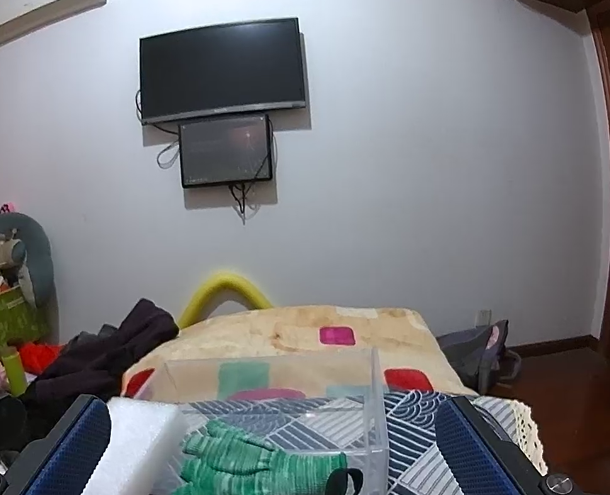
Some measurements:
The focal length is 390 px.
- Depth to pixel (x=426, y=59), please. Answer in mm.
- It's 1650 millimetres away.
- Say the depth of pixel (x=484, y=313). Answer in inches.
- The depth is 72.9 inches.
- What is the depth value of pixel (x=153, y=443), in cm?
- 25.1 centimetres.
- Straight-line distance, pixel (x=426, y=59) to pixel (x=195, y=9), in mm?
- Around 1108 millimetres.
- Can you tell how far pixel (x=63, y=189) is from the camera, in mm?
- I'd say 1646 millimetres.
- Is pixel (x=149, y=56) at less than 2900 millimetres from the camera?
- yes
